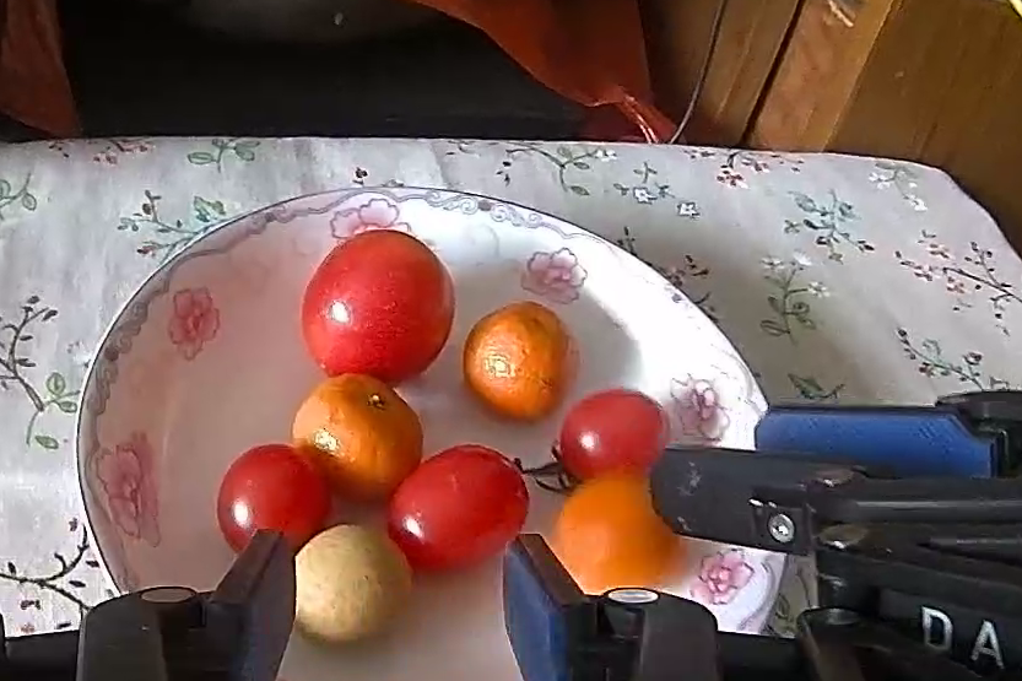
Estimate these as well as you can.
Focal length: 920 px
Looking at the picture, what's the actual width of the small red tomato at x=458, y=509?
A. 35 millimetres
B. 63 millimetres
A
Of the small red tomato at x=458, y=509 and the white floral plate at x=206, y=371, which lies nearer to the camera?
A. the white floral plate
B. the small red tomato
B
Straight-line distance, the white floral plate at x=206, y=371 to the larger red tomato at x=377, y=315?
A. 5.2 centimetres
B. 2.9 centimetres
A
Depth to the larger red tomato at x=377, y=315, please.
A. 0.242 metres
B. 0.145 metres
A
